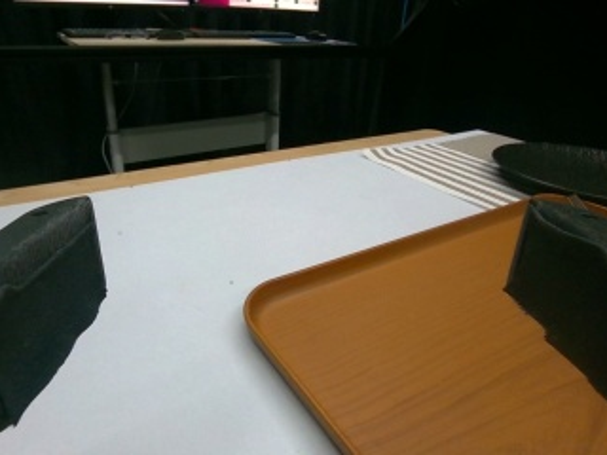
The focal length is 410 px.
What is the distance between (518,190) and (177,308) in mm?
408

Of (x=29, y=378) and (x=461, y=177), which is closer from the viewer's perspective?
(x=29, y=378)

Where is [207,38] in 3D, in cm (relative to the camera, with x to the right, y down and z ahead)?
(-32.2, -63.2, 135.6)

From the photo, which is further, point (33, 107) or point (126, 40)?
point (33, 107)

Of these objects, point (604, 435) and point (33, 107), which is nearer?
point (604, 435)

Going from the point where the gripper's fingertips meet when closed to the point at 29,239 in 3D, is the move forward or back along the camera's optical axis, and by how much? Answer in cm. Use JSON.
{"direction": "back", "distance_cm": 4.2}

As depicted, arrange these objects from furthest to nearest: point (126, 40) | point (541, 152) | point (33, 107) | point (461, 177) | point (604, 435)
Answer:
point (33, 107), point (126, 40), point (541, 152), point (461, 177), point (604, 435)

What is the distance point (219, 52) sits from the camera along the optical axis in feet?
3.886

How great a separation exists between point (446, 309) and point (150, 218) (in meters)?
0.255

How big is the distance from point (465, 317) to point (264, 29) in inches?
74.05

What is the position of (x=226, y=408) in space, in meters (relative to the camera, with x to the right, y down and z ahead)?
(-0.037, 0.086, 0.193)

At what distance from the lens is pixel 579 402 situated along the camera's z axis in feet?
0.702

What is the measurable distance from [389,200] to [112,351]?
12.24 inches

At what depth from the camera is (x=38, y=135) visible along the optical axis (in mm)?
1575

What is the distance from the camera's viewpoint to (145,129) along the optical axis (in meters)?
1.638

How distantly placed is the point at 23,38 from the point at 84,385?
1.859 m

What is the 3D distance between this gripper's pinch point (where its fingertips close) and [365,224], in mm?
277

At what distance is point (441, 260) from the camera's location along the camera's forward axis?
1.085 ft

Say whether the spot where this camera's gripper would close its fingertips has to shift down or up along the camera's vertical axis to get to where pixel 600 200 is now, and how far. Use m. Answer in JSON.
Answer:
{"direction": "up", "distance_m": 0.029}

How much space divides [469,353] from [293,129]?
1.951 m

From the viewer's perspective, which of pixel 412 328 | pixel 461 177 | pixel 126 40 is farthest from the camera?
pixel 126 40

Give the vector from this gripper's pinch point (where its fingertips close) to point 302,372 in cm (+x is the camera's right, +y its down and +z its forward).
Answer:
(-0.3, 7.4, 10.4)

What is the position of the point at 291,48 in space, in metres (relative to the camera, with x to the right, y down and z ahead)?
(-0.041, -0.569, 1.303)

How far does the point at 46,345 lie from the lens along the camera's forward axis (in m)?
0.071

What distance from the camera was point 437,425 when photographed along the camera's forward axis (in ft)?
0.635

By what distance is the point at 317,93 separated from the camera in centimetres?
208.5

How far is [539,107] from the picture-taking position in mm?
910
